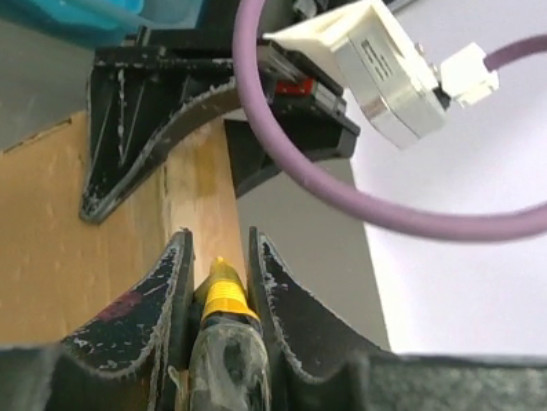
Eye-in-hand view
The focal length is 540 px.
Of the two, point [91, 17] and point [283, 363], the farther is point [91, 17].
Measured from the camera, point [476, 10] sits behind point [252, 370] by 65.5 cm.
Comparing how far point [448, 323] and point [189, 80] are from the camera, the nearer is point [189, 80].
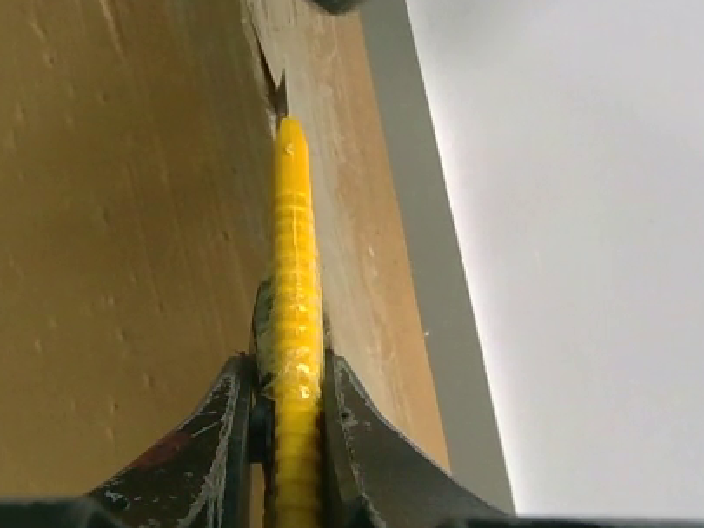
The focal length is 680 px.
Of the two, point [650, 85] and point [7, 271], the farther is point [650, 85].
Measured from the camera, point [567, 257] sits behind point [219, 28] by 55.4 cm.
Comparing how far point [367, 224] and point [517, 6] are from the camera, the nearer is point [367, 224].
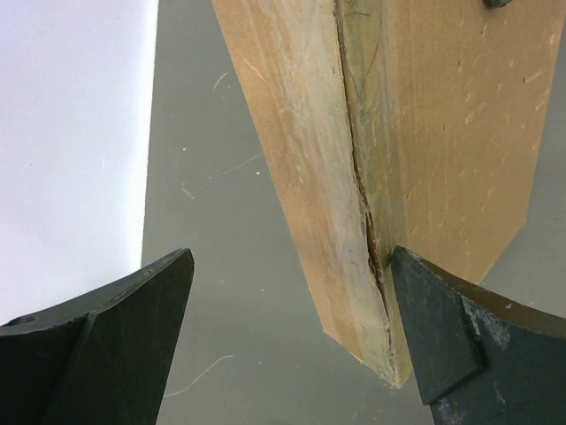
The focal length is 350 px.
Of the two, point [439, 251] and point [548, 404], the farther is point [439, 251].
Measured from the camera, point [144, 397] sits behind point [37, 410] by 3.8 cm.
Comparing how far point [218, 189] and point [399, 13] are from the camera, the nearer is point [399, 13].
